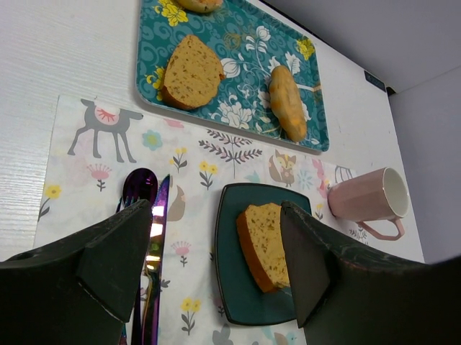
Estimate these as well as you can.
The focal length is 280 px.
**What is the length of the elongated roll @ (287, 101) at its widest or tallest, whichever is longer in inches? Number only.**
5.2

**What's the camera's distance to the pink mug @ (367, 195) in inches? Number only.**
17.7

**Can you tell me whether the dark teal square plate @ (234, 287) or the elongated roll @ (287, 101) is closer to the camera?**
dark teal square plate

